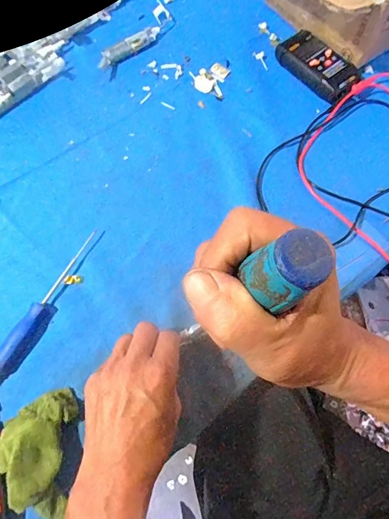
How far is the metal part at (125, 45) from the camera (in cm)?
52.9
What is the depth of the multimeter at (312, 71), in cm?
50.6
